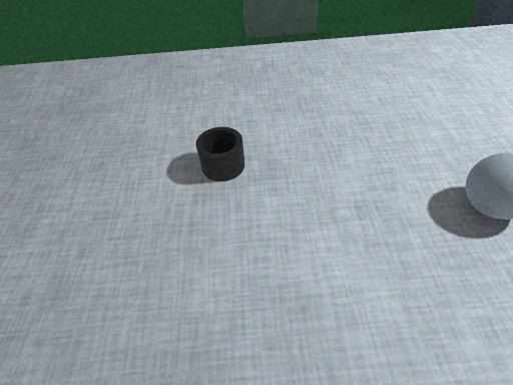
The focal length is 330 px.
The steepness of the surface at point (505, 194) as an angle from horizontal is 63°.
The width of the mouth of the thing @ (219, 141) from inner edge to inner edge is 2.7 centimetres.
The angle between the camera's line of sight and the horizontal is 49°.
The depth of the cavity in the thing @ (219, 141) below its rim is 2.2 centimetres.
